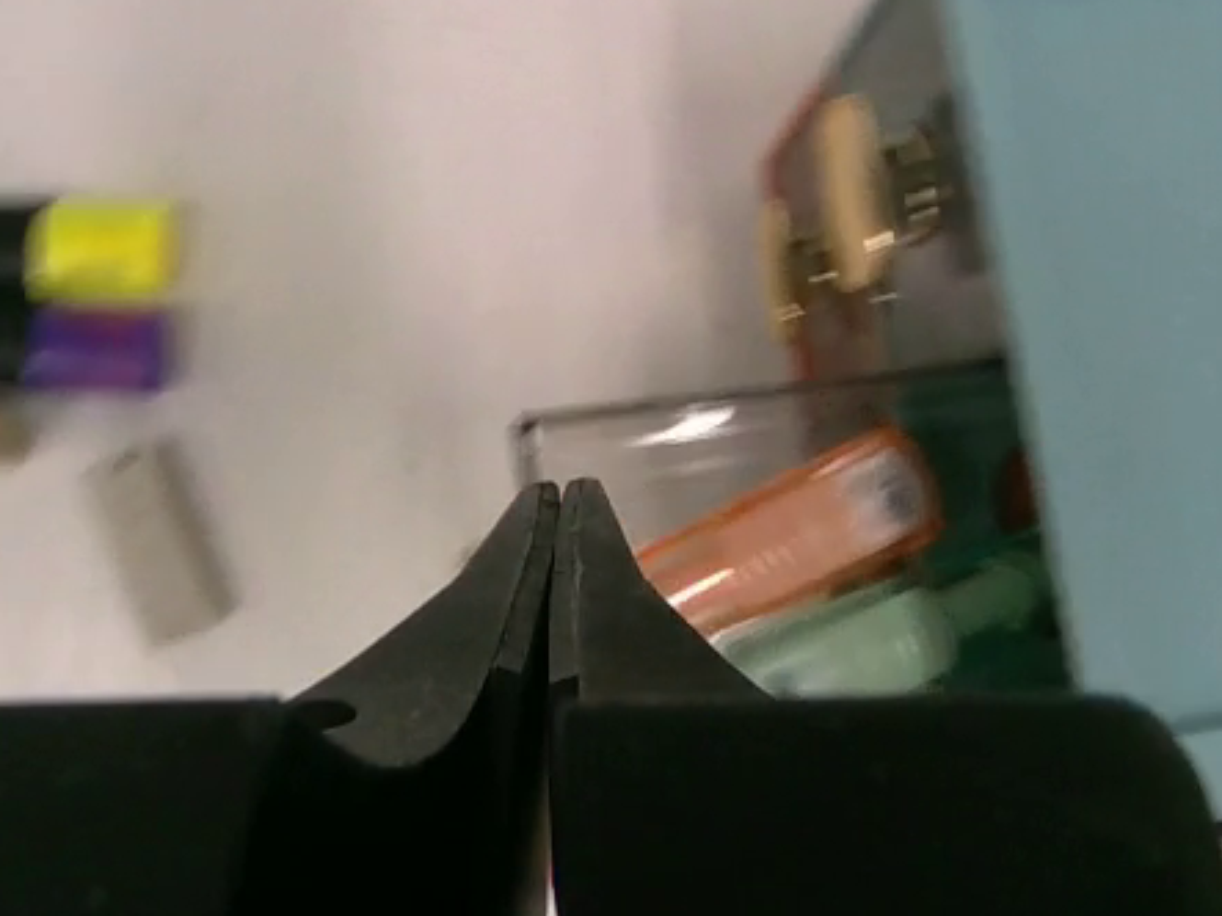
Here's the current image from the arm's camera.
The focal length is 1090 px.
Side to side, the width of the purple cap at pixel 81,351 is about two centimetres.
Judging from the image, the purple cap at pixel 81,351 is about four centimetres long.
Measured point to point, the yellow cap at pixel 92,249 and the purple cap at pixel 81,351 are three centimetres apart.
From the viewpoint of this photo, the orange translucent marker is twenty-three centimetres away.
